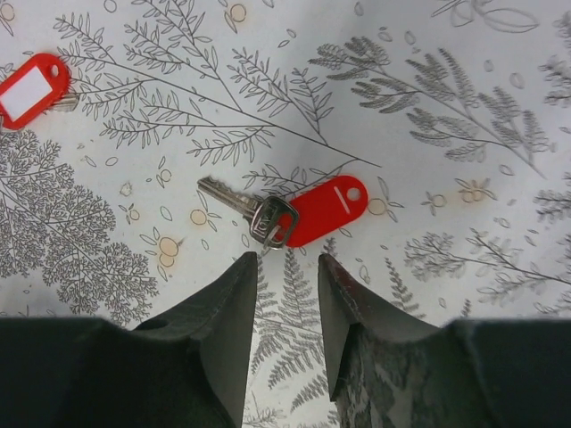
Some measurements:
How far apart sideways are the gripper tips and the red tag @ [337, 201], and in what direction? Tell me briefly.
My estimate is 2.3 centimeters right.

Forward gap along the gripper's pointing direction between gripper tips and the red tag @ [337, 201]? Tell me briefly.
2.9 centimeters forward.

